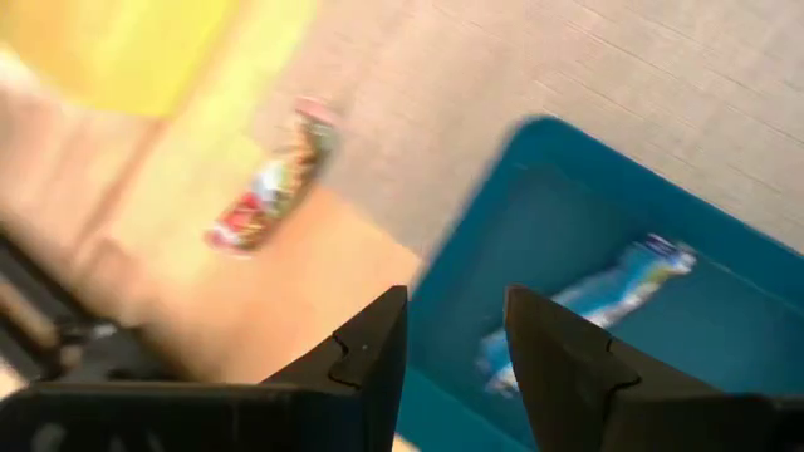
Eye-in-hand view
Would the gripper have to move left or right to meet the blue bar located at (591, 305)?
right

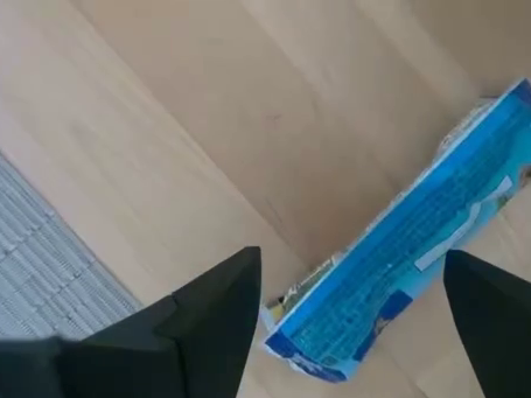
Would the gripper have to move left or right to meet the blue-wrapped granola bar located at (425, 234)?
right

